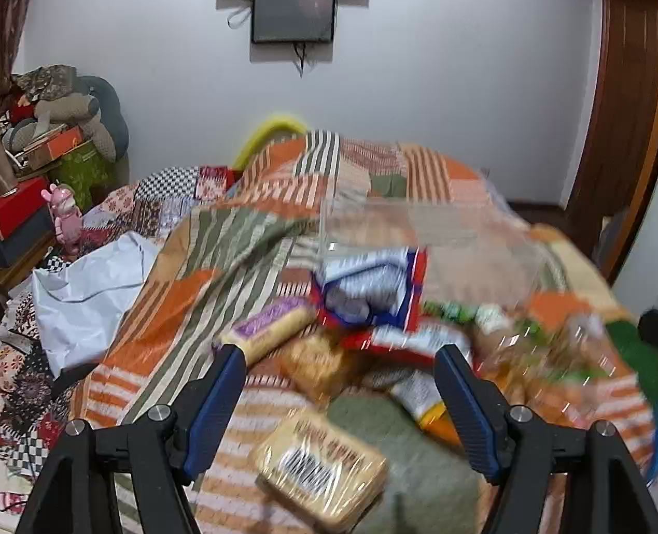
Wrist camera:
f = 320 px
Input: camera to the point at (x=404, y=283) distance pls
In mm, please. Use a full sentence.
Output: The point at (x=404, y=283) lies at roughly 248 mm from the camera.
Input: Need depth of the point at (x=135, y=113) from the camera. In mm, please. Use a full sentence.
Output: The z-distance from the camera to the point at (x=135, y=113) is 1350 mm.
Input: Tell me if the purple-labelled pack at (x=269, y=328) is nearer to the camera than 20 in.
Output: yes
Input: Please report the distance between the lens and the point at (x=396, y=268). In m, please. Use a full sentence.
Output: The point at (x=396, y=268) lies at roughly 0.253 m from the camera.
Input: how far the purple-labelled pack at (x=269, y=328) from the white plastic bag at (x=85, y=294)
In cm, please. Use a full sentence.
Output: Between the purple-labelled pack at (x=269, y=328) and the white plastic bag at (x=85, y=294), the distance is 53.3 cm.
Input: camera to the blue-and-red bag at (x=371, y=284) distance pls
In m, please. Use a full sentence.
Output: Looking through the camera, the blue-and-red bag at (x=371, y=284) is about 0.246 m away.
